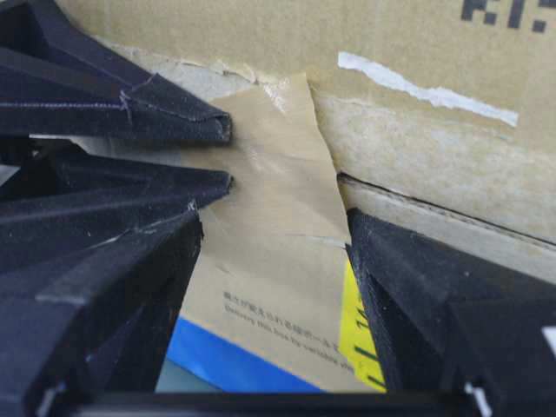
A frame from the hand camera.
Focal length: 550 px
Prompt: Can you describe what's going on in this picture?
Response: This is a close-up of worn brown cardboard with printed Japanese and English text, along with patches of yellow and blue. Dark gripper fingers reach in from the bottom, and some black folded material with visible stitching sits on the left.

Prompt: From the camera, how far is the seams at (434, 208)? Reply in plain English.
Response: The depth of the seams at (434, 208) is 5.9in.

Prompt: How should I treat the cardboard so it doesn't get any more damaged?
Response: Handle it gently around the torn and worn edges, and avoid pulling on the tape.

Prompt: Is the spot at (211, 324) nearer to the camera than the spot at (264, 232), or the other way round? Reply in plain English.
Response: Between the spot at (264, 232) and the spot at (211, 324), the one closer to the camera is the spot at (264, 232).

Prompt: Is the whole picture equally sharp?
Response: No, the nearest parts are blurry.

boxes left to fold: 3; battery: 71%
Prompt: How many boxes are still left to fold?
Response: There are 3 boxes left to fold.

